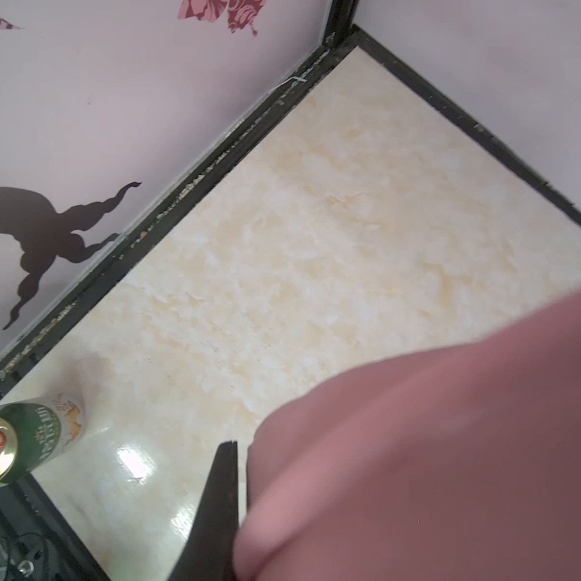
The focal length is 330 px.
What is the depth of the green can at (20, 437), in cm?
29.3
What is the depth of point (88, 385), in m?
0.403
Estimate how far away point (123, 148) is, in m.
0.377
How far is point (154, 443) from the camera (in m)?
0.390
